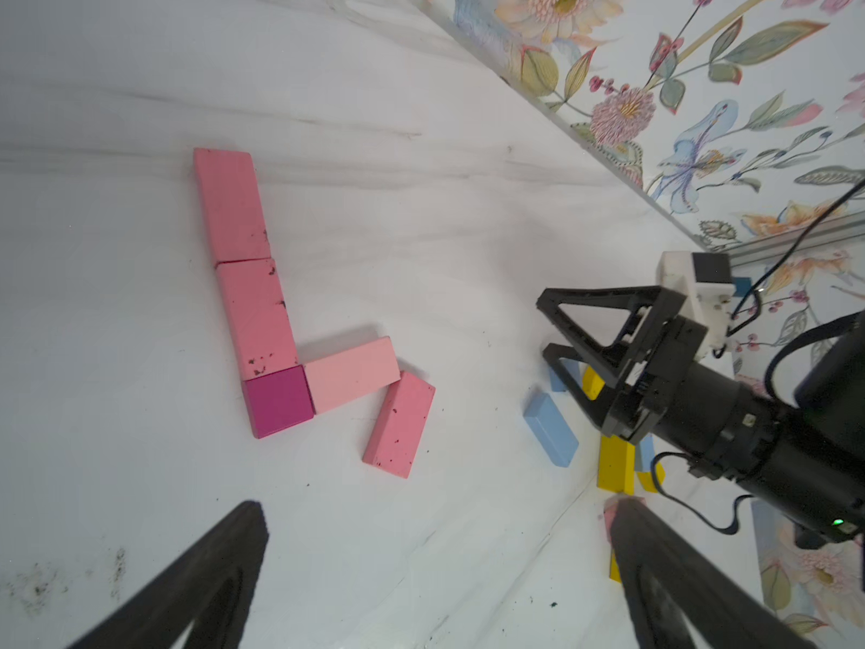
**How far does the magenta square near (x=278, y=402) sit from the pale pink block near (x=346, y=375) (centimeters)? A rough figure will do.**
4 cm

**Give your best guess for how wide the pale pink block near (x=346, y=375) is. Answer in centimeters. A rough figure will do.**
3 cm

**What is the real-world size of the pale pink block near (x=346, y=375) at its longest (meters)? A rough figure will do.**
0.06 m

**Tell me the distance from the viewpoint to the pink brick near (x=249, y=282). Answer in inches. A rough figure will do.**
8 in

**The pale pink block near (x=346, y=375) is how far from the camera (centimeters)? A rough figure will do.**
22 cm

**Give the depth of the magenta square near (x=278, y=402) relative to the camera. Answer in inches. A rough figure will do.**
8 in

